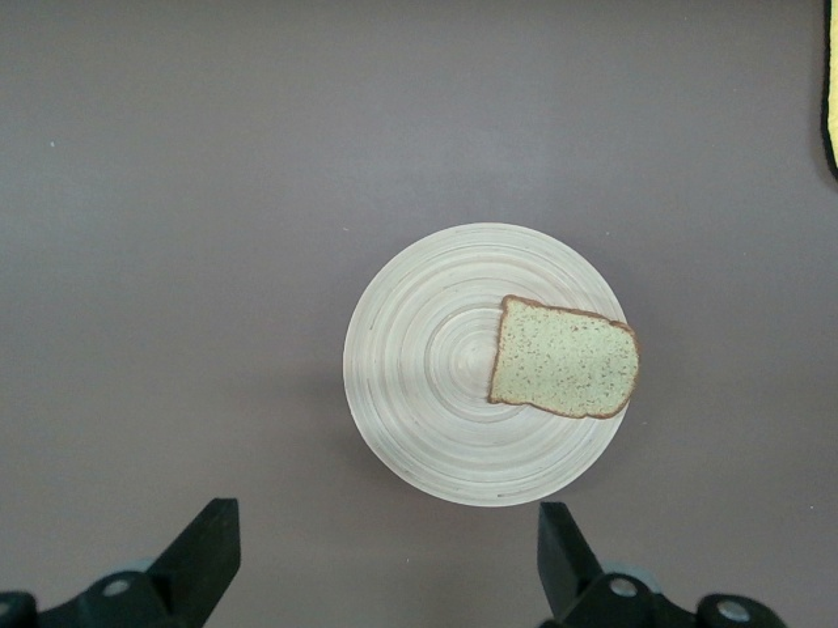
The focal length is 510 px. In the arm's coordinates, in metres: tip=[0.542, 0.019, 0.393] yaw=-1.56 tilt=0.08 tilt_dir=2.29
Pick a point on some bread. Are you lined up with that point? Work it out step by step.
Bread: pixel (568, 363)
Where the gripper would land: (434, 328)
Offset right in the image: about 0.136 m
Offset up in the image: about -0.032 m
Image right, in the arm's axes = (cos(yaw), sin(yaw)) = (cos(-1.56), sin(-1.56)) = (0.011, -1.000)
Image up, in the arm's axes = (-sin(yaw), cos(yaw)) = (1.000, 0.011)
Move = offset right * image right + offset up * image up = 0.136 * (0.011, -1.000) + (-0.032) * (1.000, 0.011) = (-0.031, -0.136) m
Target = tip + move = (0.542, 0.019) + (-0.031, -0.136) = (0.511, -0.117) m
Distance to move = sqrt((-0.031)^2 + (-0.136)^2) = 0.139 m
Lined up (within 0.02 m)? 0.139 >= 0.02, so no
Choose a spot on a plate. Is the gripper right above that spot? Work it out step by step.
Plate: pixel (420, 346)
Where the gripper would land: (434, 328)
Offset right in the image: about -0.015 m
Offset up in the image: about -0.019 m
Image right, in the arm's axes = (cos(yaw), sin(yaw)) = (cos(-1.56), sin(-1.56)) = (0.011, -1.000)
Image up, in the arm's axes = (-sin(yaw), cos(yaw)) = (1.000, 0.011)
Move = offset right * image right + offset up * image up = -0.015 * (0.011, -1.000) + (-0.019) * (1.000, 0.011) = (-0.019, 0.015) m
Target = tip + move = (0.542, 0.019) + (-0.019, 0.015) = (0.523, 0.034) m
Distance to move = sqrt((-0.019)^2 + 0.015^2) = 0.024 m
Lined up (within 0.02 m)? 0.024 >= 0.02, so no
